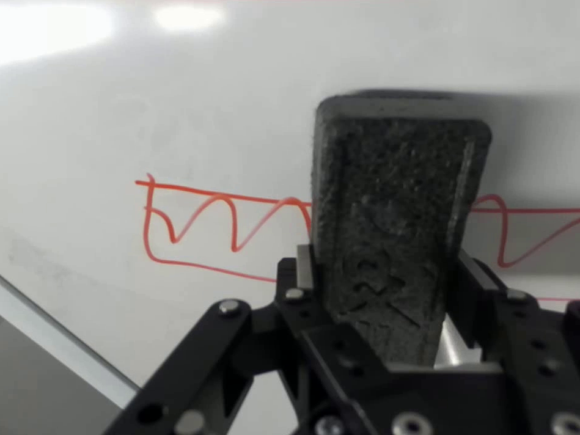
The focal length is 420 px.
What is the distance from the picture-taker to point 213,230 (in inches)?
8.12

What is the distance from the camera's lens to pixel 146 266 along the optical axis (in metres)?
0.226

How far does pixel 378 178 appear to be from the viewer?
13.3 centimetres

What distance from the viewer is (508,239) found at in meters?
0.182

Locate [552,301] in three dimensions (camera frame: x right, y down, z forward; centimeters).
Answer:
(12.0, 3.8, 19.0)

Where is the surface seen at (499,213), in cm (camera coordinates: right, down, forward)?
(8.9, -0.2, 17.7)

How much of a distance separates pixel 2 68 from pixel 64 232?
0.275ft

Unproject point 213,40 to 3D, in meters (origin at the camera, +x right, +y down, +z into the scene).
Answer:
(-0.029, -0.067, 0.158)

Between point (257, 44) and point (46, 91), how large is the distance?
0.097 m

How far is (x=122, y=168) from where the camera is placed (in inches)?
7.72

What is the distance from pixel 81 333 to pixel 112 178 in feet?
0.404

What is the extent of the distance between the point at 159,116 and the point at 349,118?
92 millimetres

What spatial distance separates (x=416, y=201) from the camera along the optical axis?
13.6cm

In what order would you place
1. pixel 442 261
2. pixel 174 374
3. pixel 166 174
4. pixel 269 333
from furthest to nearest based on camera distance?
pixel 166 174 → pixel 442 261 → pixel 269 333 → pixel 174 374

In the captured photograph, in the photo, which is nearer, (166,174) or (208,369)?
(208,369)

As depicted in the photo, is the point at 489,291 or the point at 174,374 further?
the point at 489,291

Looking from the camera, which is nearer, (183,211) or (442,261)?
(442,261)

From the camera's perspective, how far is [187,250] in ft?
0.708

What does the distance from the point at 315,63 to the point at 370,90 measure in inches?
0.90

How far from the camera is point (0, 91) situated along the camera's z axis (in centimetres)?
18.6

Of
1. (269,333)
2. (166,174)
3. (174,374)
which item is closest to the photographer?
(174,374)

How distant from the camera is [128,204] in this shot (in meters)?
0.207

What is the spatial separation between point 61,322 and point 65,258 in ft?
0.185
